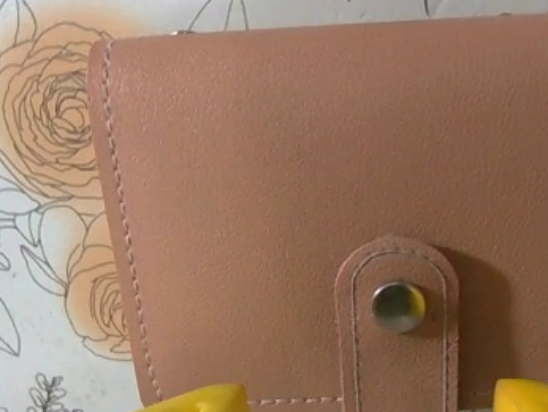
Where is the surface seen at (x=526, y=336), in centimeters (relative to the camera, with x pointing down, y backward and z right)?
(2.4, -10.9, 4.6)

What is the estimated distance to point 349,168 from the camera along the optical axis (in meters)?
0.106

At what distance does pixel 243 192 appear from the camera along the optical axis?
110 millimetres

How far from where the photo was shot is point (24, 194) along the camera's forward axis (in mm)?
143

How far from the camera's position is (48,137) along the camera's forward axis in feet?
0.456

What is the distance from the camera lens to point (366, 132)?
0.104m

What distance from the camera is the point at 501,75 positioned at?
0.098 m

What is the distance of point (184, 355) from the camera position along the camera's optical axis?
0.401 feet

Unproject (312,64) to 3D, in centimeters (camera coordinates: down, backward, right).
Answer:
(-2.4, -10.4, 0.7)

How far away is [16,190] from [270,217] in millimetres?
64

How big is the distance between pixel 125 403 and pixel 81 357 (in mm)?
14

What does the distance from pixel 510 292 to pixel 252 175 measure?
0.050 metres

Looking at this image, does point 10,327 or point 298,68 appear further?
point 10,327

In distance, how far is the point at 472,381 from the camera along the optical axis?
0.113 m

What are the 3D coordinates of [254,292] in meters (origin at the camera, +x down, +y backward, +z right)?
(0.016, -0.115, -0.003)

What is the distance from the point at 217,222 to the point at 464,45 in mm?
53

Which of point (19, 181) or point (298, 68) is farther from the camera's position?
point (19, 181)

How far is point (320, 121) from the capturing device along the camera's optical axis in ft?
0.344

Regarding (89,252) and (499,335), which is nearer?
(499,335)

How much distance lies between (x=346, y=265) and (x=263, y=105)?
0.101ft

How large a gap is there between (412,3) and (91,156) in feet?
0.245
